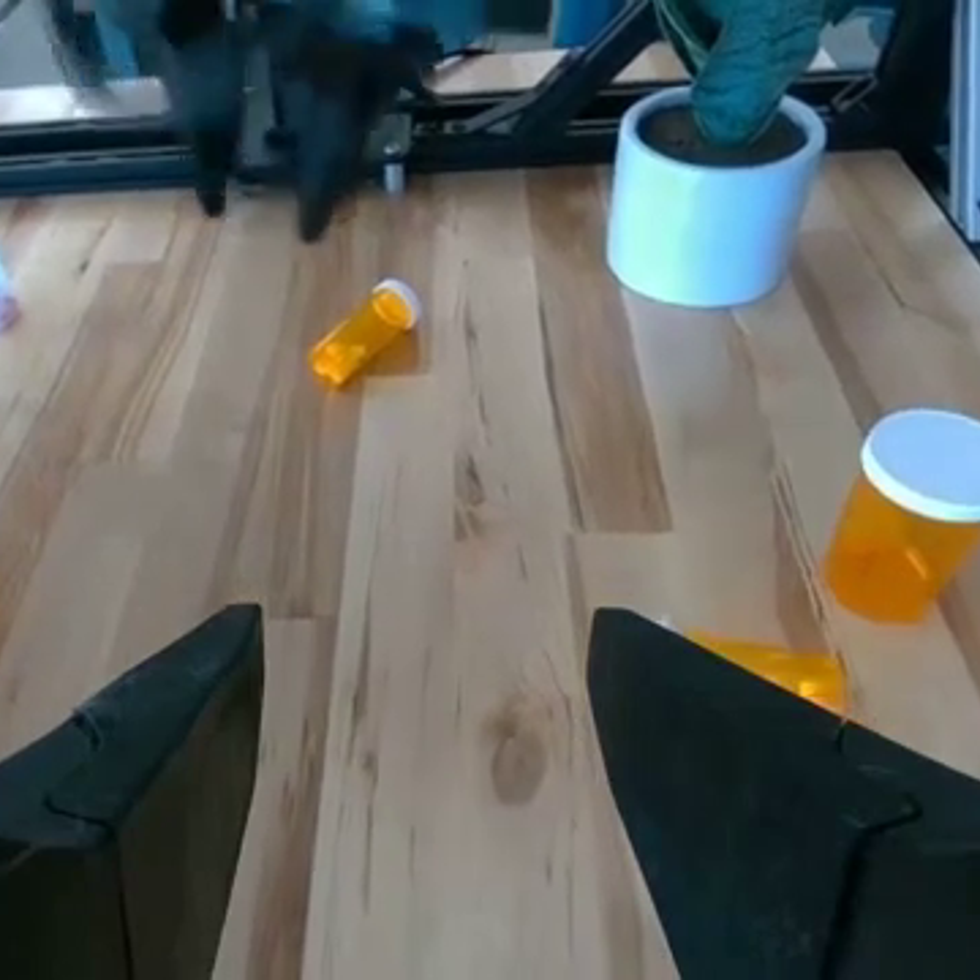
Operator: Is the white cap at (945, 466) right of the gripper or left of it? Reply in plain English.
Robot: Looks like right.
Operator: The distance from the gripper fingertips to the orange vial at (390, 314) is what? (in millimeters) Reply in plain English.
Robot: I estimate 359mm.
Operator: How far must I push the gripper forward so the fingertips line up with the white cap at (945, 466)? (in millimeters) Reply in plain English.
Robot: 174mm along the approach axis.
